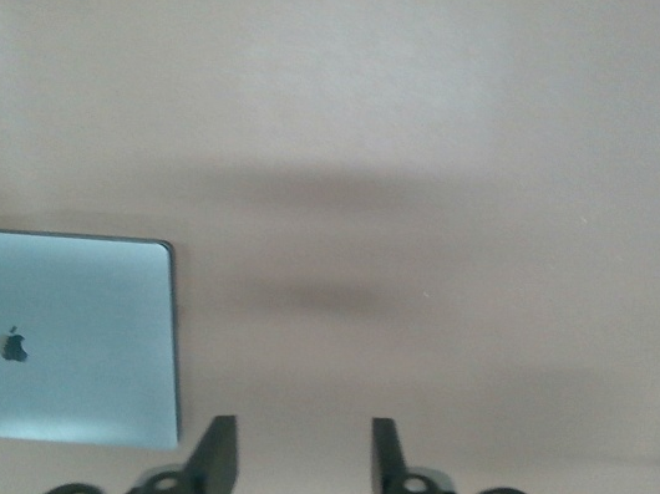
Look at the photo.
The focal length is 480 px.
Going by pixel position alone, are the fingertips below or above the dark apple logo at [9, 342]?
Below
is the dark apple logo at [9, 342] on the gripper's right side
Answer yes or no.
No
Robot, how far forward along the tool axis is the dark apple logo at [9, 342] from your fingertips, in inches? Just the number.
11
